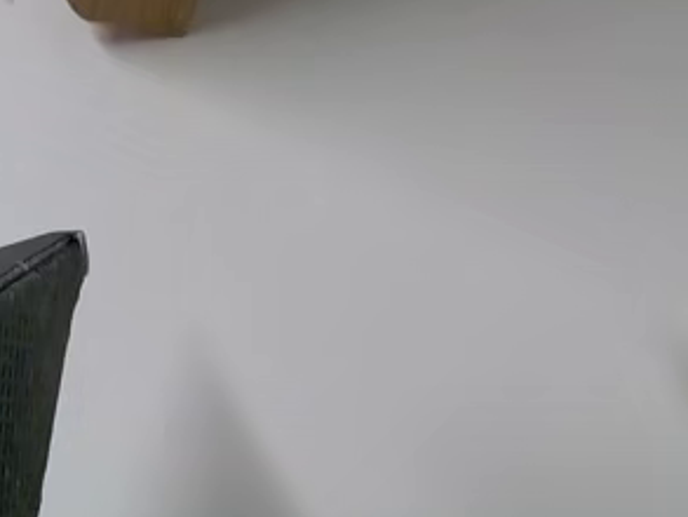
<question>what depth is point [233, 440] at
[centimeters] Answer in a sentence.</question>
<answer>Looking through the camera, point [233, 440] is about 13.6 cm away.</answer>
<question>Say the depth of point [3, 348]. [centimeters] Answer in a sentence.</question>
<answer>From the lens, point [3, 348] is about 7.8 cm away.</answer>
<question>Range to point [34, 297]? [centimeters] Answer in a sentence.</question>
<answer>From where the picture was taken, point [34, 297] is about 8.6 cm away.</answer>
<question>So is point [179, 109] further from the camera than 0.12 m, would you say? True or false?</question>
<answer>True.</answer>
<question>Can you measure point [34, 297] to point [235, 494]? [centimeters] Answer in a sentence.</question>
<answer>The distance from point [34, 297] to point [235, 494] is 5.7 cm.</answer>
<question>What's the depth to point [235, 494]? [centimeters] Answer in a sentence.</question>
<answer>Point [235, 494] is at a depth of 13.3 cm.</answer>
